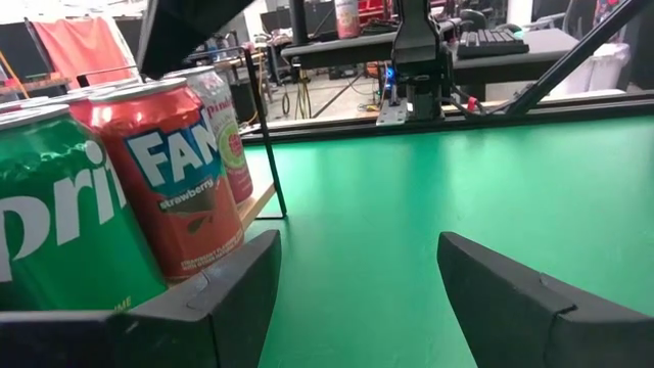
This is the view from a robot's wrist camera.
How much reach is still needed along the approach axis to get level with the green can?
2.4cm
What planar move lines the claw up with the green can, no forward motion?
11.9cm to the left, then 2.5cm down
